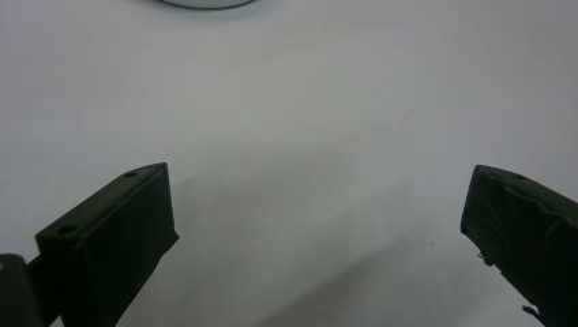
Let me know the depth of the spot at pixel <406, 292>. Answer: 12.1 cm
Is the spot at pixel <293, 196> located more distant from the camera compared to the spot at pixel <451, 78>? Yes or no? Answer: No
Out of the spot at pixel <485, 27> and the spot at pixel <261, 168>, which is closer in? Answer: The spot at pixel <261, 168>
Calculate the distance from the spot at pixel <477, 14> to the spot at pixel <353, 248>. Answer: 22.7 cm
